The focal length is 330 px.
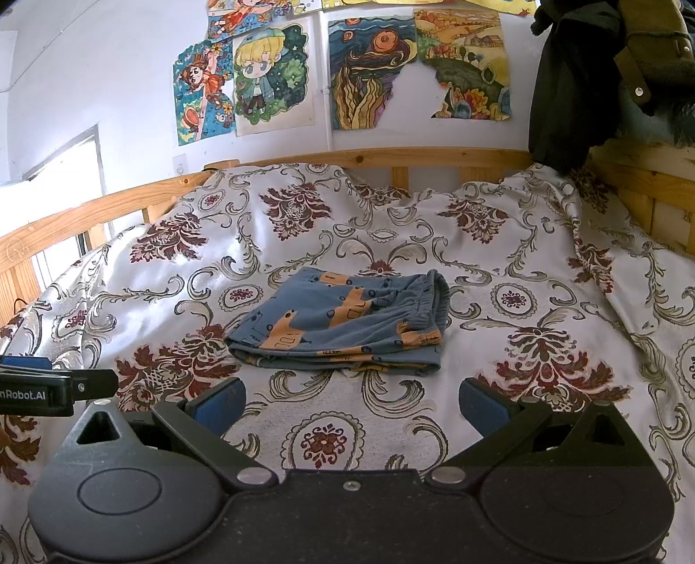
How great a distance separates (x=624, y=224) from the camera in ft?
1.564

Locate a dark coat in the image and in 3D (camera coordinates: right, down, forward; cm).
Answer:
[583,76], at (46.5, -42.2, 43.5)

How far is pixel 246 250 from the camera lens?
0.596 metres

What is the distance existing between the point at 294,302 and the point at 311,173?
0.493 m

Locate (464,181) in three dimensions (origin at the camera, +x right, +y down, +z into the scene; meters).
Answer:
(0.320, -0.281, 0.843)

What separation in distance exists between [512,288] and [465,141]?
60.7 cm

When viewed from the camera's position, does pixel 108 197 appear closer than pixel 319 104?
Yes

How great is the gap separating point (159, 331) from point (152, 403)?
0.144 meters

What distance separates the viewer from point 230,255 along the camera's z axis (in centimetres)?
56.2

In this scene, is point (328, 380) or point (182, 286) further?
point (182, 286)

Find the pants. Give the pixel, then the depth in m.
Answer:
(344,323), 0.356 m

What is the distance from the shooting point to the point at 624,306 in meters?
0.307

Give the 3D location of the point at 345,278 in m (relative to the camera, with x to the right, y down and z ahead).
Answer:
(-0.002, -0.006, 0.460)

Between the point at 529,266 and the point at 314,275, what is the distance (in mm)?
348

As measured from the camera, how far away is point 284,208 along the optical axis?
685mm

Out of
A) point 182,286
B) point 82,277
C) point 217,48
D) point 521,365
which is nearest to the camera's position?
point 521,365

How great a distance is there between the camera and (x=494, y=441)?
0.200 ft

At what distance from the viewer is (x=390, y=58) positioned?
2.629 feet

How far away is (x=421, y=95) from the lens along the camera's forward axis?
83.0cm
